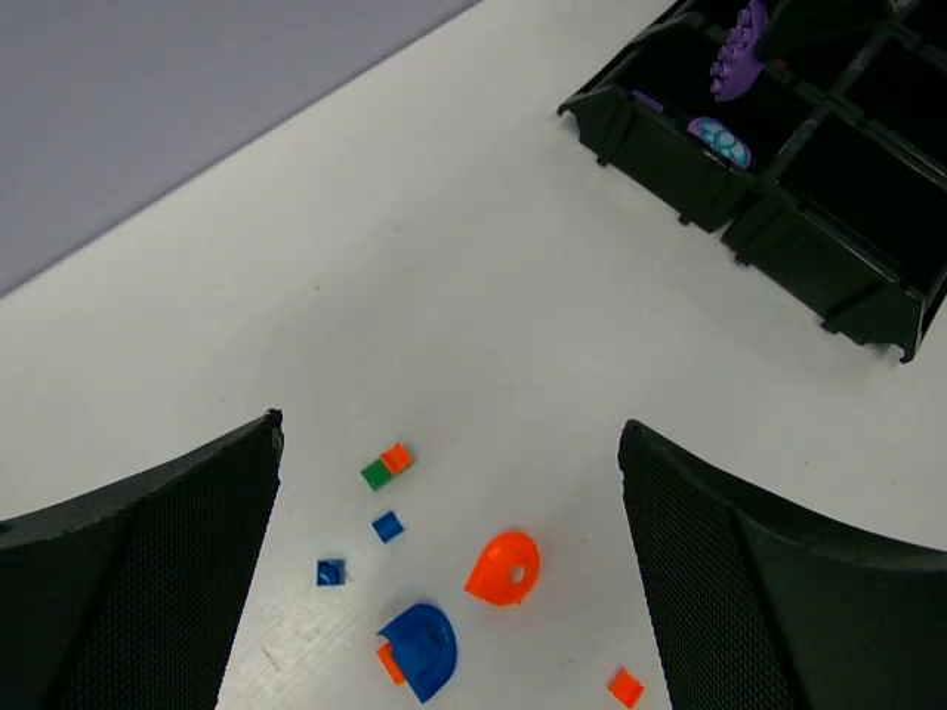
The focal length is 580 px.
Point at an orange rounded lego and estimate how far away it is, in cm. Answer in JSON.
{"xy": [505, 576], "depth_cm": 37.1}
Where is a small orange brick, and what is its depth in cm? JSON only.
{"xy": [626, 688], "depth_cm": 36.2}
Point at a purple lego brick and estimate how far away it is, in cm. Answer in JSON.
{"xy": [737, 67], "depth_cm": 41.0}
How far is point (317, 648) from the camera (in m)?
0.355
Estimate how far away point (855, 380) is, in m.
0.464
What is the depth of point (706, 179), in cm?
45.5
